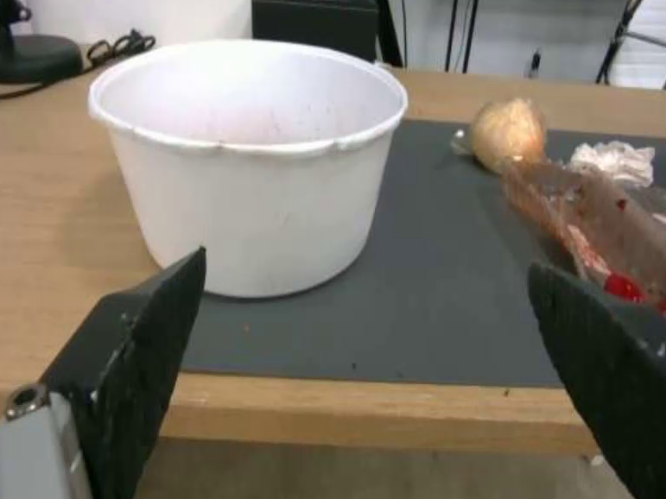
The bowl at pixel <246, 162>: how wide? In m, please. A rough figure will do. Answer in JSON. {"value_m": 0.18}
